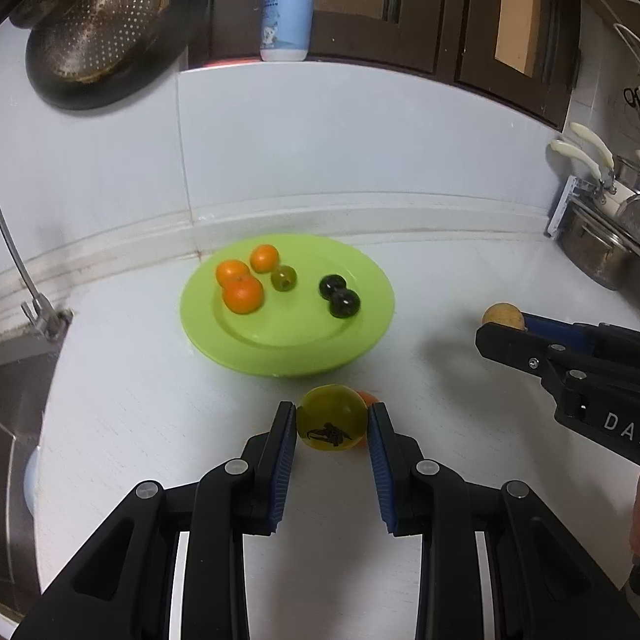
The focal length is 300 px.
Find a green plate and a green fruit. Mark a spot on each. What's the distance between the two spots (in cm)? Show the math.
Green plate: pixel (292, 336), depth: about 27.8 cm
Green fruit: pixel (284, 276), depth: about 30.5 cm
Difference in the image plane: about 6.3 cm
Depth difference = 30.5 - 27.8 = 2.7 cm
Total distance = sqrt(difference in the image plane^2 + depth difference^2) = sqrt(6.3^2 + 2.7^2) = 6.9 cm
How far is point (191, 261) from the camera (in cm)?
36.2
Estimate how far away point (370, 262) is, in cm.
34.2
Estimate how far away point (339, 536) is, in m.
0.167
